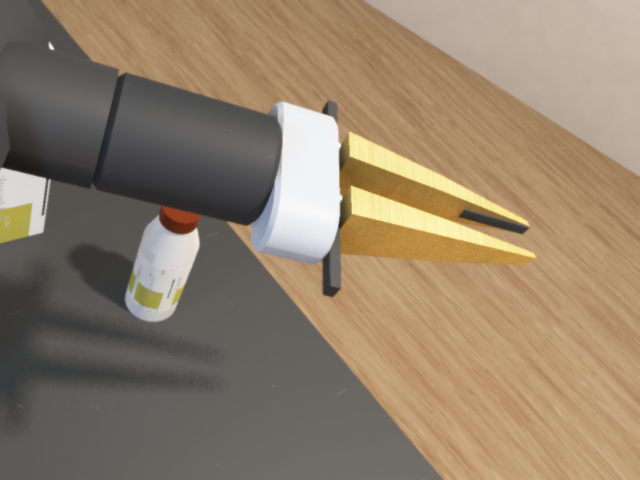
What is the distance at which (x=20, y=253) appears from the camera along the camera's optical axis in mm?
593

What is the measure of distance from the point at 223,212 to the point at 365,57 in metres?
2.154

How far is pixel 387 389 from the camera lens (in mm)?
1518

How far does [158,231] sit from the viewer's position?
1.745 ft

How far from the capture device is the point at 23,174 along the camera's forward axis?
54.6cm

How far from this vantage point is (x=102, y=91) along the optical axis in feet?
0.982

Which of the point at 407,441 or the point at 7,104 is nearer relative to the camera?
the point at 7,104

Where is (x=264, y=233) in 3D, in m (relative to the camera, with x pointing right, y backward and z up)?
(-0.025, -0.322, 0.003)

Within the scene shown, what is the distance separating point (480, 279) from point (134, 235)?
4.453 feet

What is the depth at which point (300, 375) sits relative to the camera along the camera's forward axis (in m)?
0.617

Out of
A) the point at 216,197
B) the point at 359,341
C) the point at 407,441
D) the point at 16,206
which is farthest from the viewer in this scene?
the point at 359,341

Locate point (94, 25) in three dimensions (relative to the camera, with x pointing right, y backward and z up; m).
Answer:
(-0.628, -1.958, 0.597)

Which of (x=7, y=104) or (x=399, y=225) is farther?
(x=399, y=225)

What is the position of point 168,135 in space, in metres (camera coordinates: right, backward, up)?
(-0.066, -0.306, 0.045)

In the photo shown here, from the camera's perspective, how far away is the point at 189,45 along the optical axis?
2062 mm

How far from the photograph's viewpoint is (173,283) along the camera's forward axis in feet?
1.847

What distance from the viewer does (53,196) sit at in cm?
64.4

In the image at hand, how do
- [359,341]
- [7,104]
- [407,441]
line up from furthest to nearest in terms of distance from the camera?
[359,341]
[407,441]
[7,104]

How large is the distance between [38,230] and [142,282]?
118 mm

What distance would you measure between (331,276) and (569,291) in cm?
179.1

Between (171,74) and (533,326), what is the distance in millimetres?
1186

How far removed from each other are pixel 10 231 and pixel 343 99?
1677 millimetres
